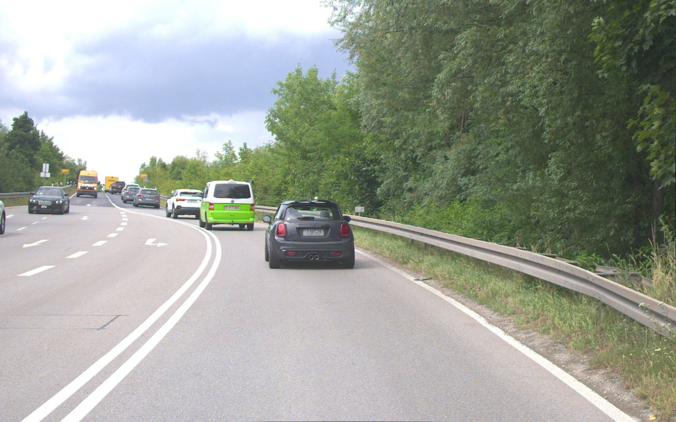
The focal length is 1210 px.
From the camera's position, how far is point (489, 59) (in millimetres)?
22092

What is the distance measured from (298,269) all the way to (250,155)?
52770mm

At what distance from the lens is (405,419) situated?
8.11m

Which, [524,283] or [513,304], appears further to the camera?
[524,283]

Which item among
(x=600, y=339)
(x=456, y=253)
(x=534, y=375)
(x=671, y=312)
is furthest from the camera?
(x=456, y=253)

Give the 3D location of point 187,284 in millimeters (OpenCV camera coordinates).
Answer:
(-2504, 1302, 20345)

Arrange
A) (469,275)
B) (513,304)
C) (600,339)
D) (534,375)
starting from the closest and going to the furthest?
(534,375) < (600,339) < (513,304) < (469,275)

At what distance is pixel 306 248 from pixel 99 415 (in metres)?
15.4

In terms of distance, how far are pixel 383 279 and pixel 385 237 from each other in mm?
13237

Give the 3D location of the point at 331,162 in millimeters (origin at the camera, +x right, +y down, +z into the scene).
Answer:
(-200, -2116, 58859)

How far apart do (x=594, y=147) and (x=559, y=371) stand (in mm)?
11141

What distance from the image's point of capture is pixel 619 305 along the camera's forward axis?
462 inches

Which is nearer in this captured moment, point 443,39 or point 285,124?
point 443,39

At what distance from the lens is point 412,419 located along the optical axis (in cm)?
817

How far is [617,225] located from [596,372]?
11457 mm

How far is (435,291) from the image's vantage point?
63.3ft

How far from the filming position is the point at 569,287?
14.0m

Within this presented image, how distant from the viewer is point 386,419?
820 centimetres

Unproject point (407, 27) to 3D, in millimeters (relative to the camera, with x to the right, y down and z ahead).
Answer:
(1508, -3738, 25350)

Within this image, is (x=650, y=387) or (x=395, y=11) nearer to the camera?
(x=650, y=387)

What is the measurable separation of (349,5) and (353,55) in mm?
2427

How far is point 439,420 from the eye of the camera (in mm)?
8165

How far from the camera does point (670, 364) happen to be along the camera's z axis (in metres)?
9.09
